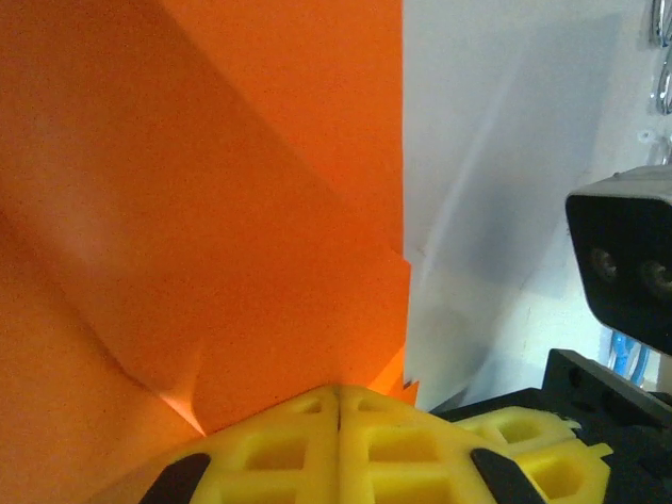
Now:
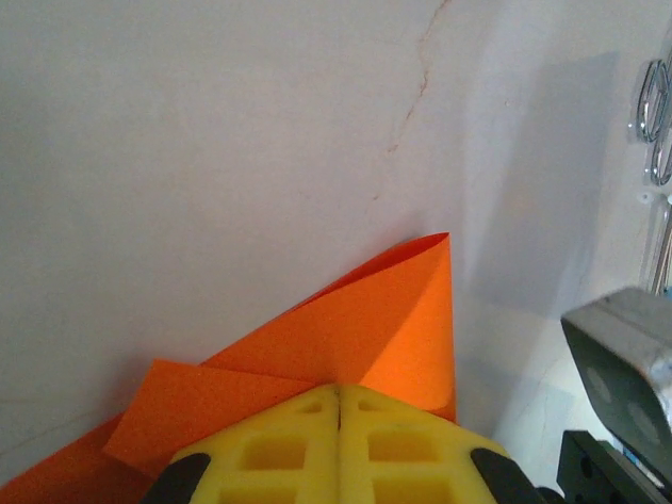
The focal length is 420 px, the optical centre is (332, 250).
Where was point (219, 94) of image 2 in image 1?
out of view
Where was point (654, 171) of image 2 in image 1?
[661, 96]
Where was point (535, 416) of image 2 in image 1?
[515, 327]
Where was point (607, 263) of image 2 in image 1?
hidden
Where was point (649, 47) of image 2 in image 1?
out of view
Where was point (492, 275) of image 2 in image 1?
[474, 99]
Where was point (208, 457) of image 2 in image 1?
on the gripper
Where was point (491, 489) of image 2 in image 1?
on the gripper
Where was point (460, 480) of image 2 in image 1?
on the gripper
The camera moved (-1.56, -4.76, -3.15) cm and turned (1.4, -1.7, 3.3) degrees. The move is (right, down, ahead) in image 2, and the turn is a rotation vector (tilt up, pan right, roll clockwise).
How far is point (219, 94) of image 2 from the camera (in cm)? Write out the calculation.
Match in image 1: out of view, so can't triangulate
Depth by eye ≈ 6.5 cm
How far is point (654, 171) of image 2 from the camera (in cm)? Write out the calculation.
Match in image 1: (661, 96)
Lens distortion: small
With the camera's turn undone = (661, 96) rotated by (-1.4, 1.7, -3.3) degrees = (669, 85)
Shift in y = 85 - 171 = -86 px
Pixels from centre = 85 - 250 = -165 px
Depth = (focal length · move down - pixels from centre · move ahead) / shift = (420 · (-4.76) - (-165) · (-3.15)) / (-86) = (-1999.2 - 519.75) / (-86) = -2518.95 / (-86) = 29.3 cm
